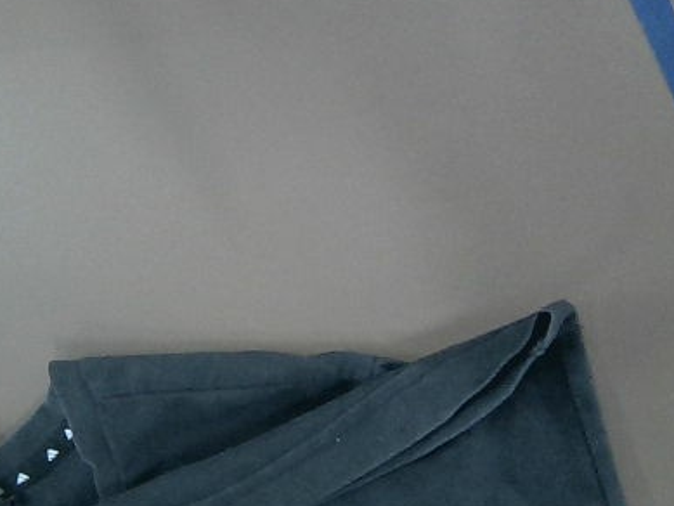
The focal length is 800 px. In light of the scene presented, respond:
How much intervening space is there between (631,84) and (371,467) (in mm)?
163

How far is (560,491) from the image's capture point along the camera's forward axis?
0.903 feet

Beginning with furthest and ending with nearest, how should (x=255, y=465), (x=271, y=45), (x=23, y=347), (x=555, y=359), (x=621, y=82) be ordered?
1. (x=23, y=347)
2. (x=255, y=465)
3. (x=271, y=45)
4. (x=555, y=359)
5. (x=621, y=82)

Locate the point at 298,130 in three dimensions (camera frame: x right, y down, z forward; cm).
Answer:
(-1.4, -4.4, 29.0)

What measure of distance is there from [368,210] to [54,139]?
138 millimetres

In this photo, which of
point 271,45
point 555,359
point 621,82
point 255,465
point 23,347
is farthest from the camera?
point 23,347

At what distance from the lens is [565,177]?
0.258 m

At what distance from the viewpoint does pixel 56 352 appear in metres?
0.356

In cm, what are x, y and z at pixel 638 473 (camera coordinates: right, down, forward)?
(10.2, 7.5, 27.0)

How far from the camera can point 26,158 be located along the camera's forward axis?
0.339 meters

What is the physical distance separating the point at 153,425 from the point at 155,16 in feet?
0.533

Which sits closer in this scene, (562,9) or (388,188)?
(562,9)

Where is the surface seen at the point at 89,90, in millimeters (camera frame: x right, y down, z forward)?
(-98, -64, 320)

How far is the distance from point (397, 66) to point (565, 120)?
0.059 metres

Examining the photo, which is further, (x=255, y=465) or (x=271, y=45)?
(x=255, y=465)

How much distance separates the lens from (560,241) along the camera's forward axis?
0.263m

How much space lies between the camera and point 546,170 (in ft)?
0.852

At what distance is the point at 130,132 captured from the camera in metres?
0.317

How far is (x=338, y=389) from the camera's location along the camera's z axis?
30.1 centimetres

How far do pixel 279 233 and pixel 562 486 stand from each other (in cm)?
13.5

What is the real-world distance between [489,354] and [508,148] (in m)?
0.070

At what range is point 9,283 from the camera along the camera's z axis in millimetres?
357

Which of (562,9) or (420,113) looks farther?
(420,113)
